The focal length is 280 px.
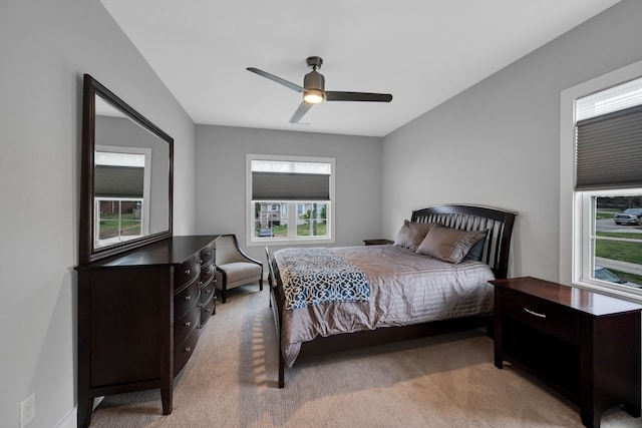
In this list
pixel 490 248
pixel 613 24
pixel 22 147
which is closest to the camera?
pixel 22 147

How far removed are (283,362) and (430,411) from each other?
1.06 metres

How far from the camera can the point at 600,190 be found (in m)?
2.15

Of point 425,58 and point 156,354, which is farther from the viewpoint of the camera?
point 425,58

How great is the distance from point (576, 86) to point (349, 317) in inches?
103

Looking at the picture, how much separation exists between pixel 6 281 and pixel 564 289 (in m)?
3.37

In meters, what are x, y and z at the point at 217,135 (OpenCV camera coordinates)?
(-1.79, -1.35, 4.84)

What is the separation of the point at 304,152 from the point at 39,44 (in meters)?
3.99

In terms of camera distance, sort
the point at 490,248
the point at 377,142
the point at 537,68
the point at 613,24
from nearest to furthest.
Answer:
the point at 613,24
the point at 537,68
the point at 490,248
the point at 377,142

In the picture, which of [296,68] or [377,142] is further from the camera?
[377,142]

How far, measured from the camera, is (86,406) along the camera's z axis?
172cm

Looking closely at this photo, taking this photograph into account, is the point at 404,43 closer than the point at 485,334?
Yes

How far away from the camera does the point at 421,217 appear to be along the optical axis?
169 inches

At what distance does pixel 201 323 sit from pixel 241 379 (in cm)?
79

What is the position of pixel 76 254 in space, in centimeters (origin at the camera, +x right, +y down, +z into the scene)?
(-146, 24, 168)

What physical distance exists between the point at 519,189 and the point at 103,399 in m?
3.91

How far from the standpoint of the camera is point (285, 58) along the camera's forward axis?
267cm

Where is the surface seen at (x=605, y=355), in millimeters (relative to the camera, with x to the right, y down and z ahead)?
(1750, 870, 1729)

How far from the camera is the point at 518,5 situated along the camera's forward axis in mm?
2010

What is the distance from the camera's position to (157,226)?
2.91 m

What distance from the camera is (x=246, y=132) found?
4.96 metres

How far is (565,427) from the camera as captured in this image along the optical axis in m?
1.72

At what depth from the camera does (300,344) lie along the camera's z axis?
2.17 metres
